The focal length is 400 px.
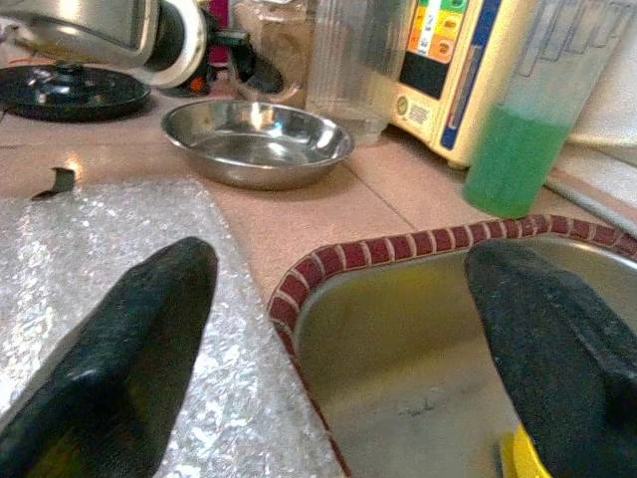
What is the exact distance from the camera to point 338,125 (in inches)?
15.14

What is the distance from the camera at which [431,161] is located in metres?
0.427

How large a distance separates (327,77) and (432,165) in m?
0.145

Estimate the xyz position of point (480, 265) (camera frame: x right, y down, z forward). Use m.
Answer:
(0.037, 0.007, 0.091)

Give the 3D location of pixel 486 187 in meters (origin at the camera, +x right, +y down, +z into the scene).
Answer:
(0.143, -0.040, 0.338)

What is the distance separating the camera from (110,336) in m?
0.060

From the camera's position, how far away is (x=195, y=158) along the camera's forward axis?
1.005 ft

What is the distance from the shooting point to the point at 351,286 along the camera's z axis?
0.892ft

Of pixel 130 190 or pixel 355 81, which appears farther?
pixel 355 81

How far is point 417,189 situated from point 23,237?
11.57 inches

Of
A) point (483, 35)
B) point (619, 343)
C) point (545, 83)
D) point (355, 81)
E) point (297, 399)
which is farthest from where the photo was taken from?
point (355, 81)

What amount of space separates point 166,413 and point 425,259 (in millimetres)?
250

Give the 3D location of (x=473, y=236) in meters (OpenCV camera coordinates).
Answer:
(0.124, 0.002, 0.317)

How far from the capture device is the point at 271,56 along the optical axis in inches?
16.72

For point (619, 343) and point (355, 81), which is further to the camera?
point (355, 81)

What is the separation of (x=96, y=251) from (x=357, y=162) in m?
0.259

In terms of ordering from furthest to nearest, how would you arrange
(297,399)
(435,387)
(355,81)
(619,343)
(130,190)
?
(355,81)
(435,387)
(130,190)
(297,399)
(619,343)

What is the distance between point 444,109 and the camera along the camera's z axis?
14.74 inches

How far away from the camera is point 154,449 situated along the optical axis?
66mm

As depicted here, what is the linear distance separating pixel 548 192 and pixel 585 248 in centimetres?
8.2

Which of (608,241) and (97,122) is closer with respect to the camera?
(608,241)

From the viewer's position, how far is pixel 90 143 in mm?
344

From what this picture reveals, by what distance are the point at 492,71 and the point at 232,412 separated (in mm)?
323
